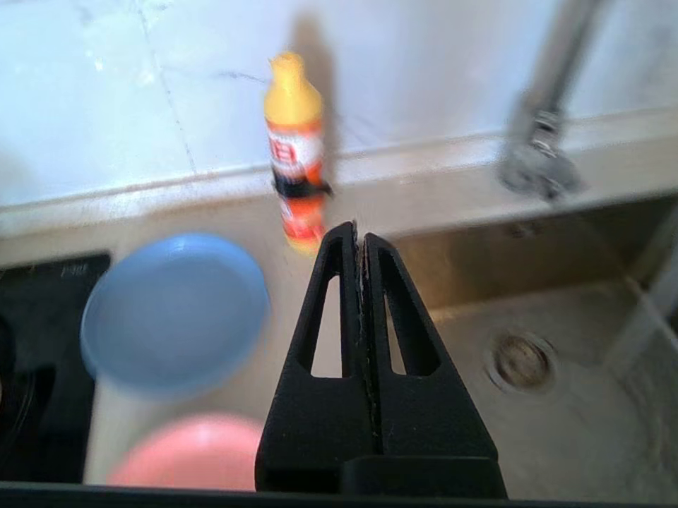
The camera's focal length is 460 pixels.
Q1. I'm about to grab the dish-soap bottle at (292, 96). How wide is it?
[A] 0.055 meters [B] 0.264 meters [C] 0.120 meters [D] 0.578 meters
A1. A

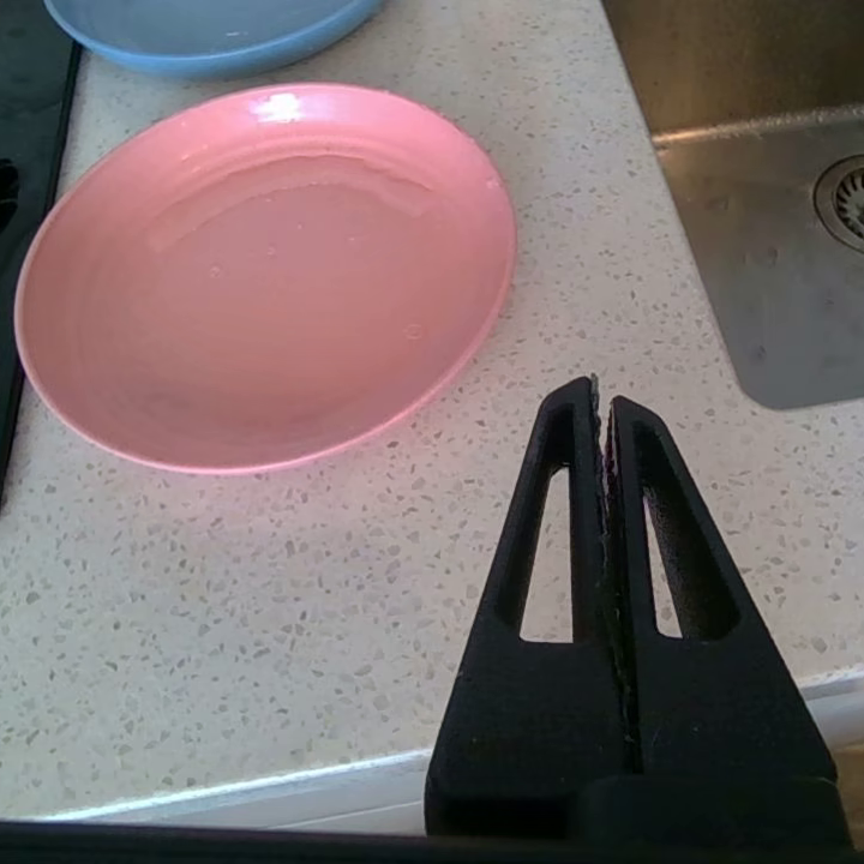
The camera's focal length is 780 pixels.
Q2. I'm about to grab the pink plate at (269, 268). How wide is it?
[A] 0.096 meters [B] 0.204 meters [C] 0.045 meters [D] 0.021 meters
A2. B

